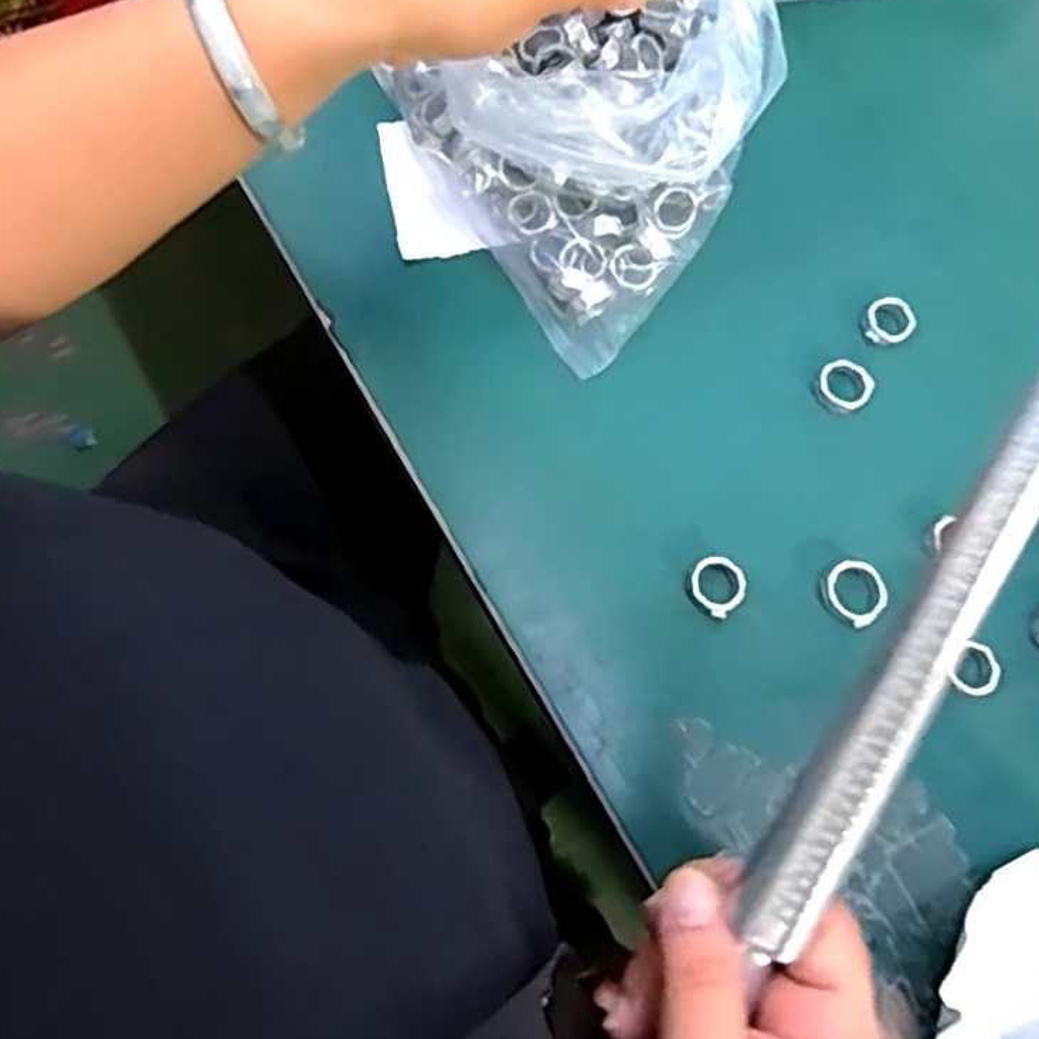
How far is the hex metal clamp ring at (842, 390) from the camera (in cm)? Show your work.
Edge pixels: (815, 386), (876, 386)
Actual size: about 2.6 cm
Size in pixels = 876 - 815 = 61 px
Focal length: about 910 px
Depth = focal length * actual size / size in pixels = 910 * 2.6 / 61 = 38.8 cm
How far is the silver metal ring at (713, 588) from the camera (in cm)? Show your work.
Edge pixels: (717, 554), (717, 622)
Actual size: about 2.6 cm
Size in pixels = 622 - 554 = 68 px
Depth = focal length * actual size / size in pixels = 910 * 2.6 / 68 = 34.8 cm
